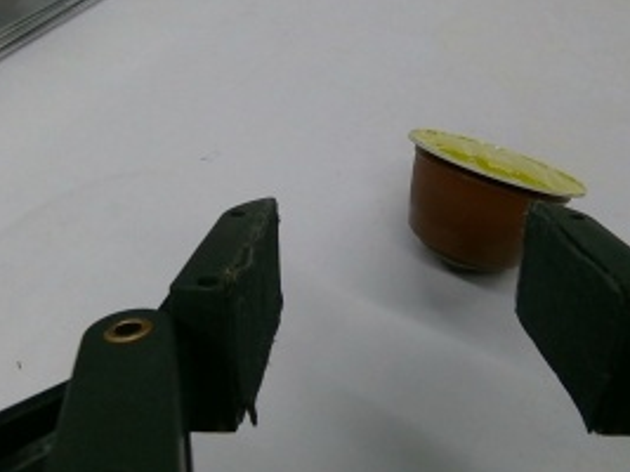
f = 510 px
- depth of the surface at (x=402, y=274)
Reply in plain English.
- The z-distance from the camera to the surface at (x=402, y=274) is 17 cm.
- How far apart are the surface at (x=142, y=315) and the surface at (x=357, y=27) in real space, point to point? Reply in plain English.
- The surface at (x=142, y=315) and the surface at (x=357, y=27) sit about 23 cm from each other.
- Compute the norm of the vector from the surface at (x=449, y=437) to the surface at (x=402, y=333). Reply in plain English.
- The surface at (x=449, y=437) and the surface at (x=402, y=333) are 3 cm apart.
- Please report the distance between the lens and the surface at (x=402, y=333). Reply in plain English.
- The distance between the lens and the surface at (x=402, y=333) is 15 cm.
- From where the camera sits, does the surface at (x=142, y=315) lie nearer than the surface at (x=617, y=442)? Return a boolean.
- True
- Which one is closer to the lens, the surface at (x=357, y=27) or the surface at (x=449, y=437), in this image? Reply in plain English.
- Between the surface at (x=357, y=27) and the surface at (x=449, y=437), the one closer to the camera is the surface at (x=449, y=437).
